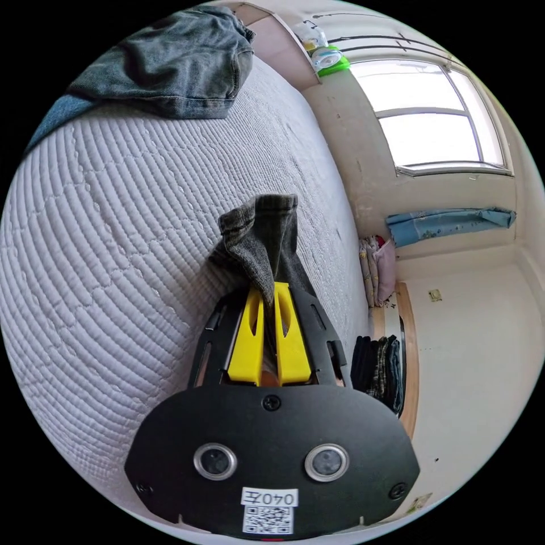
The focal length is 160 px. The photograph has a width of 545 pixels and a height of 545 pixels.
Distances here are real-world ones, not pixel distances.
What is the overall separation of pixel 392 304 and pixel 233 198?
7.144 ft

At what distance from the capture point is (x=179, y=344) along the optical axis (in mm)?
111

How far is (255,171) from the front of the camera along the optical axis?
0.229 metres

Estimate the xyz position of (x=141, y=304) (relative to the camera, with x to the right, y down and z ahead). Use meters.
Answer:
(-0.096, 0.019, 0.091)

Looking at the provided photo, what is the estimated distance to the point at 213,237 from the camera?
154 millimetres

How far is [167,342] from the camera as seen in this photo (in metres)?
0.103

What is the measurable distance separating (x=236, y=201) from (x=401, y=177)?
6.877 feet

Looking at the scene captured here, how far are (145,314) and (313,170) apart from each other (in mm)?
695

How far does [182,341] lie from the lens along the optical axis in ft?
0.374

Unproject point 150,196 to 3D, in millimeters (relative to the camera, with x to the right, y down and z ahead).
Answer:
(-104, -68, 100)

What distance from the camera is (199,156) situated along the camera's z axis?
14.1 cm

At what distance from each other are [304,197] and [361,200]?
167.8 centimetres

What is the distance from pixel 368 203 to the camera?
1588mm

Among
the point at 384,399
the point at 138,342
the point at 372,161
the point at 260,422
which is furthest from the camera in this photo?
the point at 372,161

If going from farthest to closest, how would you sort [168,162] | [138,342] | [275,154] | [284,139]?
[284,139], [275,154], [168,162], [138,342]

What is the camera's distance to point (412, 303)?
1565 mm

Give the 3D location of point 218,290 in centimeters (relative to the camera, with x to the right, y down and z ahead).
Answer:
(-5.5, 1.2, 15.3)

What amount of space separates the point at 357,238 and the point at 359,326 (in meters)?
1.140

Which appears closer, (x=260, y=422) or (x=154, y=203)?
(x=260, y=422)

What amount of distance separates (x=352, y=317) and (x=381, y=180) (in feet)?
5.334

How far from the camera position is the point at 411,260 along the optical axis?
5.634ft

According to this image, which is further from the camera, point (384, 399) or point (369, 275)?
point (369, 275)

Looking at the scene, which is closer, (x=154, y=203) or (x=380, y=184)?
(x=154, y=203)
